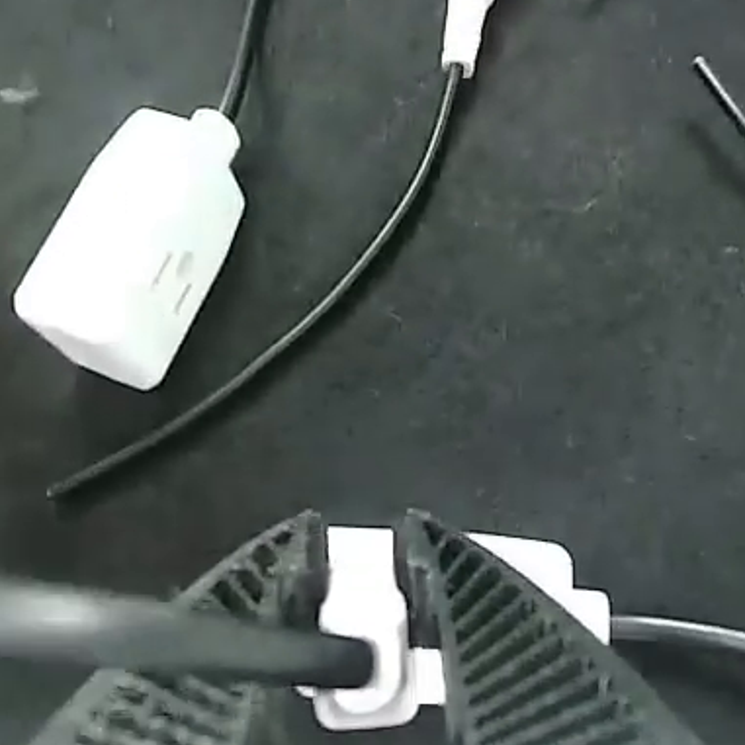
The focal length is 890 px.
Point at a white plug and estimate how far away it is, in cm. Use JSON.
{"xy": [118, 280], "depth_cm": 16.2}
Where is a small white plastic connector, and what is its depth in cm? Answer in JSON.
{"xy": [462, 12], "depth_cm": 19.2}
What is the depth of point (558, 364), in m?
0.182
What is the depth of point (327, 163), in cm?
19.5
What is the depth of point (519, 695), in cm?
9.4
